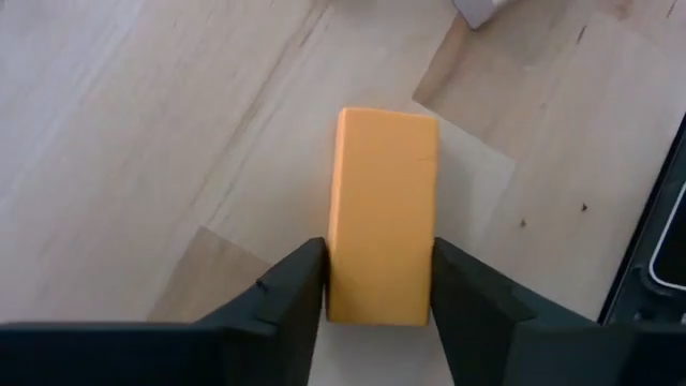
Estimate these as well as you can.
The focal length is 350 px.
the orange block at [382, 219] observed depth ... 0.092 meters.
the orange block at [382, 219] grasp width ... 0.028 meters.
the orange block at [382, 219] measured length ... 0.056 meters.
